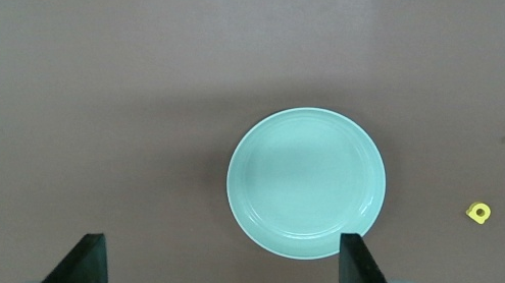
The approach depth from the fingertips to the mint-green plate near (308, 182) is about 34.3 cm.
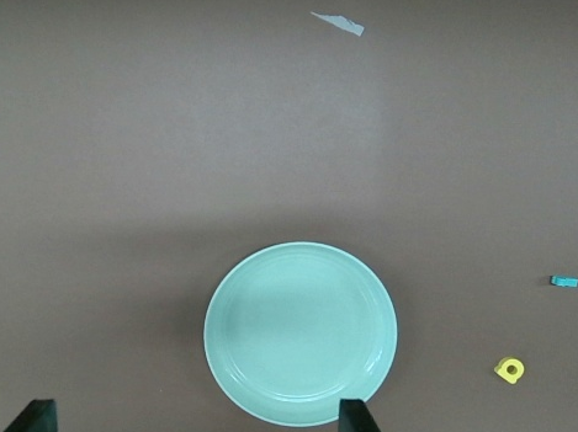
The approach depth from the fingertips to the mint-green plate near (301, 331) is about 34.0 cm.
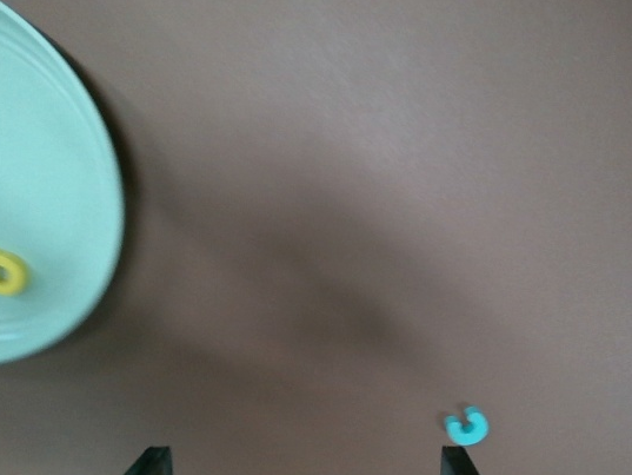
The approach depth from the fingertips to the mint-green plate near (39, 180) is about 9.3 cm.
